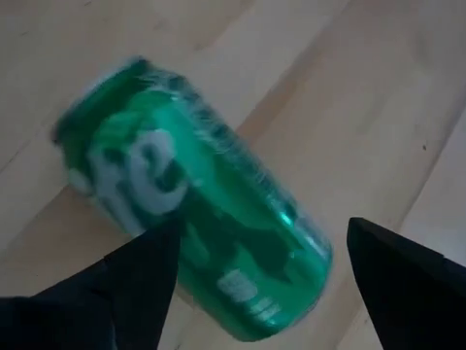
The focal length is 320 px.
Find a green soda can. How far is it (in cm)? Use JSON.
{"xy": [160, 163], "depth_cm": 11.0}
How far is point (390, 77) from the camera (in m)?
0.24
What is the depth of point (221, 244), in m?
0.12
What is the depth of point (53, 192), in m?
0.15
